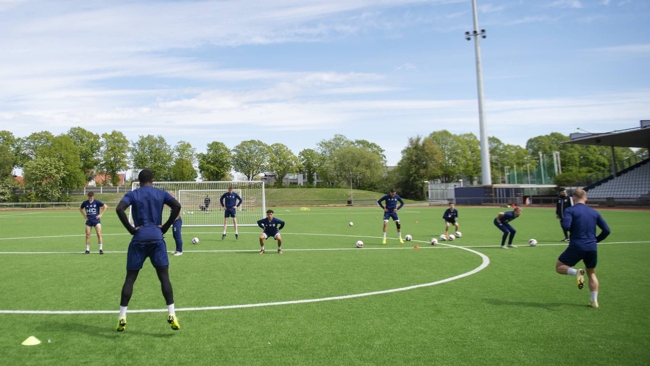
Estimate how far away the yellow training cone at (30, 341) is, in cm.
494.5
